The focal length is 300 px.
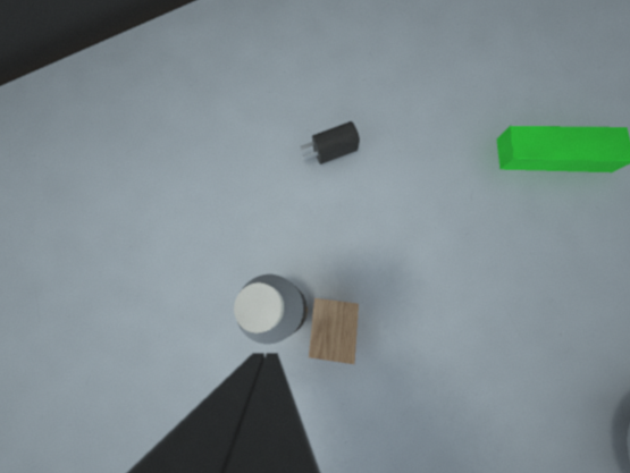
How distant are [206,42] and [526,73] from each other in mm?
403

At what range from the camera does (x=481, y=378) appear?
11.17 inches

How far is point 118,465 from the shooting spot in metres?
0.27

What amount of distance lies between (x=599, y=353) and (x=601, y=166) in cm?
17.9

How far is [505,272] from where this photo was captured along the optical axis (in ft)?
1.00

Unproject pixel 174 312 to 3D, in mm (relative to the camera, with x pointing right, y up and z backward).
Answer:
(-148, -79, -304)

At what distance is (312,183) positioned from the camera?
335mm

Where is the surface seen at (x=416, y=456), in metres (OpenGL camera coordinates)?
(0.085, -0.189, -0.270)

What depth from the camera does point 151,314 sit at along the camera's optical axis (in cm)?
30.4

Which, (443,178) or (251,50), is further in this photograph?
(251,50)

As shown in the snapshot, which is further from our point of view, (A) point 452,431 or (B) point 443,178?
(B) point 443,178

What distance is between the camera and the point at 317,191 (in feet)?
1.09

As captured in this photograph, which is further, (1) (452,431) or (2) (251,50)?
(2) (251,50)

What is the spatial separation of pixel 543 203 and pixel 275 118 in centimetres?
30.5

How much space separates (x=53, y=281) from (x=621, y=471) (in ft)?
1.83

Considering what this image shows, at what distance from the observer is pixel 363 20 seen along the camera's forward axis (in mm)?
388

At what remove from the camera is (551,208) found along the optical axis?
0.32m
